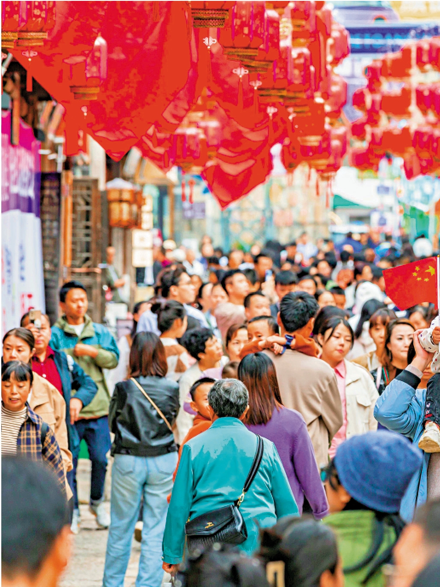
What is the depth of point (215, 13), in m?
13.883
